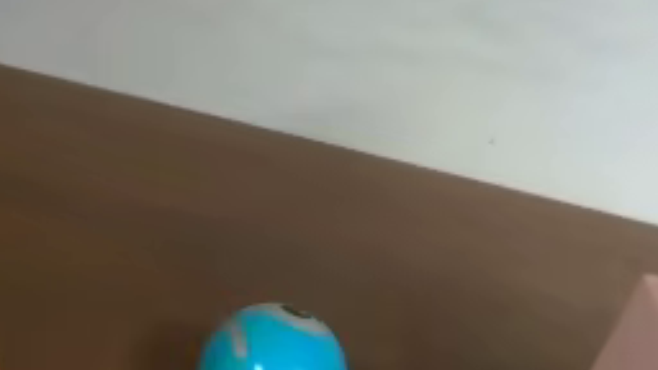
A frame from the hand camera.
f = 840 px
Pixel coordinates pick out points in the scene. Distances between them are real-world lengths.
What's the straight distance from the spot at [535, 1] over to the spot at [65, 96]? 33.2 centimeters.
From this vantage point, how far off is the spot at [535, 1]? 58.6 centimeters.
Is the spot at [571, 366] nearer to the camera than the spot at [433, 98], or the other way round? The spot at [571, 366].
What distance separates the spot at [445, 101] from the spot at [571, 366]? 23.5 centimeters.
